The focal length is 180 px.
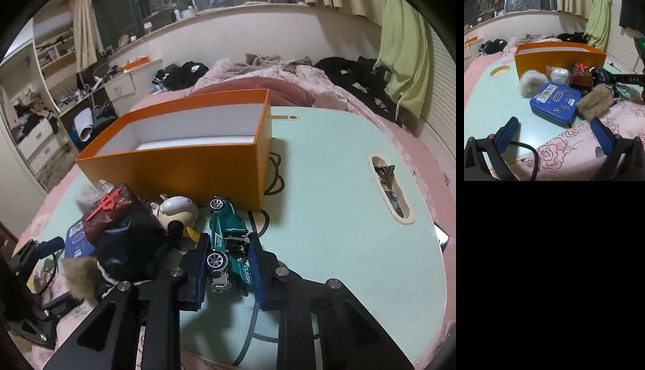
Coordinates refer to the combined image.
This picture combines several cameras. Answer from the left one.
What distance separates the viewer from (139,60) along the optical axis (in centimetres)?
102.5

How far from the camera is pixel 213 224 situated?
118mm

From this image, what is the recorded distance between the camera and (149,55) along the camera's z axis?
3.629 ft

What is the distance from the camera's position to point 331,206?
13.5 cm

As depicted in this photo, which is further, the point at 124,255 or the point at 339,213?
the point at 339,213

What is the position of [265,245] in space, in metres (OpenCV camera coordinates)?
(0.029, 0.039, 0.126)

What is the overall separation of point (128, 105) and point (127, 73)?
29.3cm

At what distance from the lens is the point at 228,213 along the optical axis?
12.8 cm

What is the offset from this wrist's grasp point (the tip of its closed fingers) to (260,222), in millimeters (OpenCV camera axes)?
(25, -13, 11)

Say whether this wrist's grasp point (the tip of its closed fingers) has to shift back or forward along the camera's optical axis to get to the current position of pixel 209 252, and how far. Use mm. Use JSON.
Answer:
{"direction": "back", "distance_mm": 26}

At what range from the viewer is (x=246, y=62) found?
93.6cm

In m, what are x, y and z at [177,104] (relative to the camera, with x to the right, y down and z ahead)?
(-0.072, -0.127, 0.221)

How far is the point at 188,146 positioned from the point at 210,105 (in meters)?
0.132

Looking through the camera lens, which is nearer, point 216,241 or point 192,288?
point 192,288

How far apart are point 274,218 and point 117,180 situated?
17.1 centimetres

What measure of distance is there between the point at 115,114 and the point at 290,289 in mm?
1822

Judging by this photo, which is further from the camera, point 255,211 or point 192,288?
point 255,211

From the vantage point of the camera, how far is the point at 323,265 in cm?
10.5

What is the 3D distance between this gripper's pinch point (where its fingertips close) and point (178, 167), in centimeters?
6.9

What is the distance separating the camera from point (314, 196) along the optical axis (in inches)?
5.77

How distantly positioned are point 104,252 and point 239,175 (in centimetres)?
10.8

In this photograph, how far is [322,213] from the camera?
0.133m

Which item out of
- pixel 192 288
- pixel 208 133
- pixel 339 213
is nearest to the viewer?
pixel 192 288

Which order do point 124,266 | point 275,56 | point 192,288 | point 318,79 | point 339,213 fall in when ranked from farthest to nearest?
point 275,56, point 318,79, point 339,213, point 124,266, point 192,288

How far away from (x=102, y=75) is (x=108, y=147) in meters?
1.871

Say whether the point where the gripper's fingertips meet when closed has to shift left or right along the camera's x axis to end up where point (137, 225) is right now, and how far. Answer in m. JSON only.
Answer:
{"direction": "left", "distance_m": 0.060}

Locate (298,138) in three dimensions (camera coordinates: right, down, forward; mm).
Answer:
(92, -73, 211)
